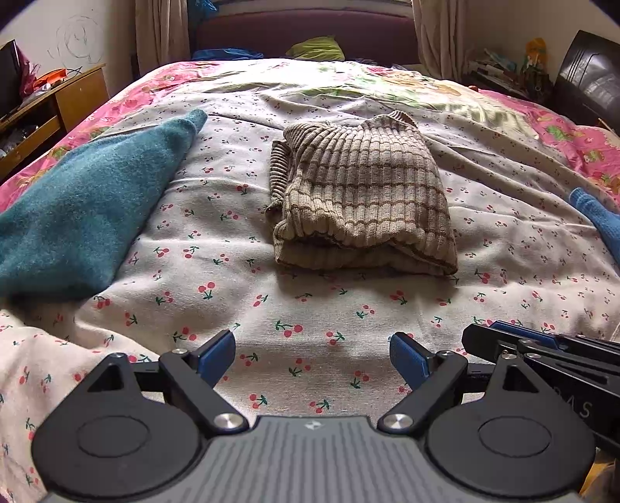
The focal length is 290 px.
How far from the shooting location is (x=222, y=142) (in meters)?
0.38

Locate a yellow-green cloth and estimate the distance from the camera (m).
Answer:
(316, 48), 1.512 m

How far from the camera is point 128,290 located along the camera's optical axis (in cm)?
20.0

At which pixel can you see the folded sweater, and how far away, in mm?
[360, 193], 274 mm

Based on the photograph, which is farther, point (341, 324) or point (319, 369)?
point (341, 324)

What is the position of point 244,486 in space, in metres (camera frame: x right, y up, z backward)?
(-0.012, -0.039, -0.040)

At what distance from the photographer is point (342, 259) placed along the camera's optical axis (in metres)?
0.25

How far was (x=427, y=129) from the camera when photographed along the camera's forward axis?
19.61 inches

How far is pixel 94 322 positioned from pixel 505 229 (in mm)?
428

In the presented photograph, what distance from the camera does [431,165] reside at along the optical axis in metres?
0.29

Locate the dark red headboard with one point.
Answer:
(310, 30)

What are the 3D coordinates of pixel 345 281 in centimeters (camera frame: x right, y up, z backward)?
(2.8, -1.1, -24.2)

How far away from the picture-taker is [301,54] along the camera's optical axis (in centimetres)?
154.9

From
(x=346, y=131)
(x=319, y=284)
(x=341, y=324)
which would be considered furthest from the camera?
(x=346, y=131)

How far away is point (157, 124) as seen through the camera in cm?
43.9

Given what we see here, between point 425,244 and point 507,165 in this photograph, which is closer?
point 425,244

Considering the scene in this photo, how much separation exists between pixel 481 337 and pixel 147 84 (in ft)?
3.93

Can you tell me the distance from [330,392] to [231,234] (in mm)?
187

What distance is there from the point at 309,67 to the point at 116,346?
105.6cm

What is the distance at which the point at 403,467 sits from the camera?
45 mm

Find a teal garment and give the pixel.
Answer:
[89,201]
